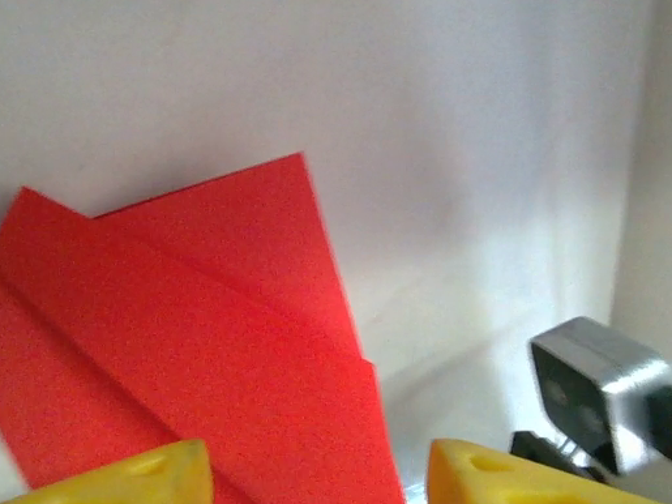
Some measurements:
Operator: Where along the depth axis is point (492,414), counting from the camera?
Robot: 36.2cm
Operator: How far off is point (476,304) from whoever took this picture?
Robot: 31.1cm
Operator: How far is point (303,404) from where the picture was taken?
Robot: 14.1cm
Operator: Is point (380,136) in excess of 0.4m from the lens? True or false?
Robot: false
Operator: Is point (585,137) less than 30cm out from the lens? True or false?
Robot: false
